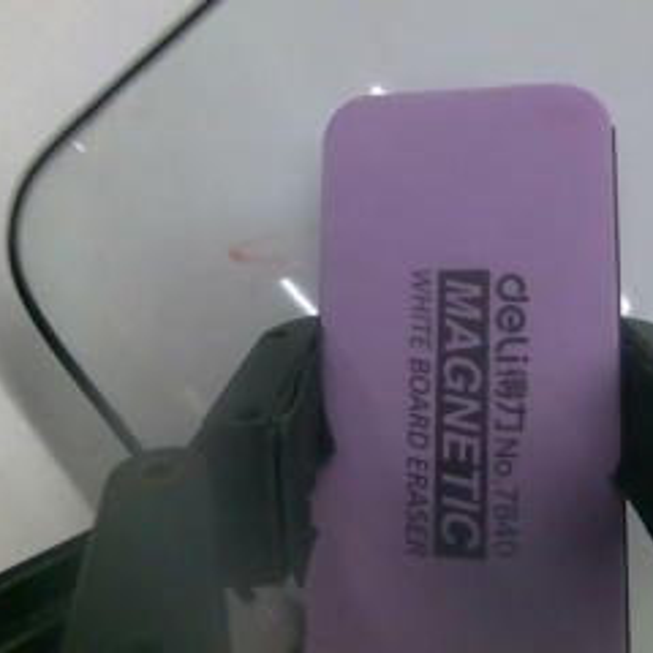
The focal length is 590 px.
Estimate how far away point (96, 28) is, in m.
0.256
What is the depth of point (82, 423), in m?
0.154
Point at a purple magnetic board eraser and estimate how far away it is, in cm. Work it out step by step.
Location: (466, 564)
Edge pixels: (325, 368), (618, 368)
Apparent span = 618 − 325 = 293 px
True span ≈ 4.2 cm
Distance from the camera = focal length × true span ÷ apparent span = 590 × 4.2 ÷ 293 = 8.5 cm
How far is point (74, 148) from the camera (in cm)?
14.2
